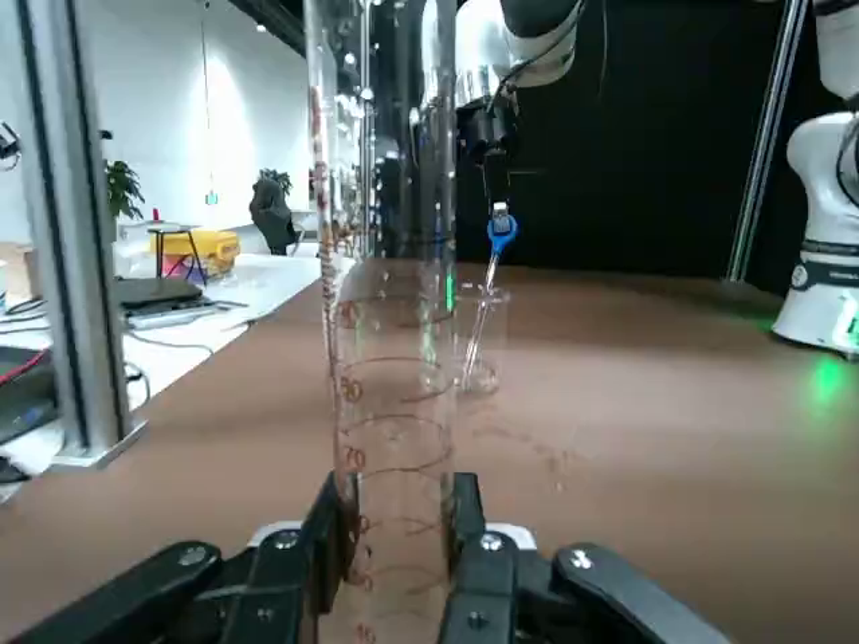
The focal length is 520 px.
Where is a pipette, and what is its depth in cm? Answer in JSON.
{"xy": [502, 228], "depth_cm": 66.9}
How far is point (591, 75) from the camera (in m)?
1.419
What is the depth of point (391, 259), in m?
0.108
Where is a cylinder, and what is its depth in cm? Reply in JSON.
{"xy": [380, 54], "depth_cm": 9.7}
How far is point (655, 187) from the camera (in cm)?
149.7
